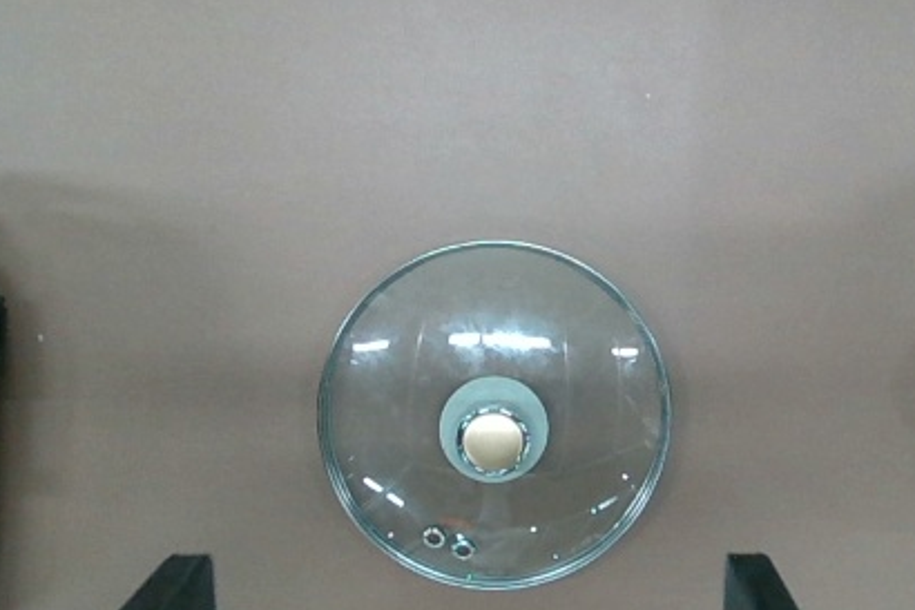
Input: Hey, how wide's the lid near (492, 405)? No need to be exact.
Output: about 0.24 m
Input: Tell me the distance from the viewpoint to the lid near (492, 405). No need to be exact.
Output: about 0.55 m
